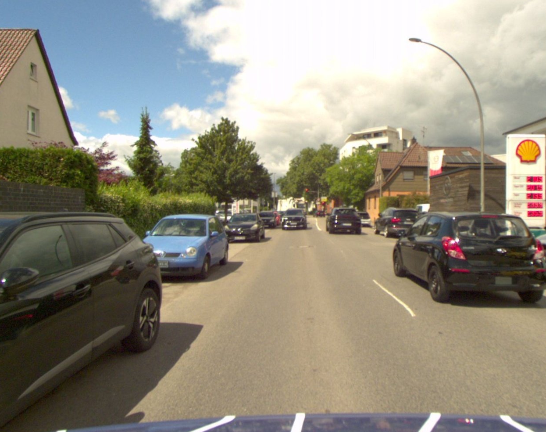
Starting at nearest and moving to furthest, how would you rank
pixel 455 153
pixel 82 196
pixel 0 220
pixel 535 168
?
pixel 0 220, pixel 82 196, pixel 535 168, pixel 455 153

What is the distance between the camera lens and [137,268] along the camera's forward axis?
15.0 ft

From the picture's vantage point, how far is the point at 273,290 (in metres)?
8.47

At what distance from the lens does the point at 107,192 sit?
13348mm

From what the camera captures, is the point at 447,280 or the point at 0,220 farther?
the point at 0,220

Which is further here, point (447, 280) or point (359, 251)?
point (359, 251)

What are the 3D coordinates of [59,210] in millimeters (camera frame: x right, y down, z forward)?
(-4837, -135, 9531)

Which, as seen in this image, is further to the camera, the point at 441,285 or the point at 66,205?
the point at 66,205

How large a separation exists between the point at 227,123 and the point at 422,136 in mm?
23839

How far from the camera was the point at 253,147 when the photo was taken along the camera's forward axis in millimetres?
33301

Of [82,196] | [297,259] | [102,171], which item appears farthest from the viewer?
[102,171]

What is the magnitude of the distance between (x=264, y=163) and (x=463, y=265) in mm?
29690

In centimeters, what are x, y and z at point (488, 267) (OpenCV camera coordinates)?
(285, 67, 505)

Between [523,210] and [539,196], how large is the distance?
1.01 m

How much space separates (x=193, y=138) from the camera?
112 feet

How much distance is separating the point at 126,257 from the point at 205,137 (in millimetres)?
30156

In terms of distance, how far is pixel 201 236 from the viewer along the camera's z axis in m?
10.8

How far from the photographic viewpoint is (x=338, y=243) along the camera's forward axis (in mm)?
18997

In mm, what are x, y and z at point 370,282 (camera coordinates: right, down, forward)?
(2226, 1490, 8853)

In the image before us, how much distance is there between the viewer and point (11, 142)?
20008 millimetres

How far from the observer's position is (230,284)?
30.0 feet

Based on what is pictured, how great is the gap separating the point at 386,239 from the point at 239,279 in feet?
46.2

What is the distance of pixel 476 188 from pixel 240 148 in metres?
18.6
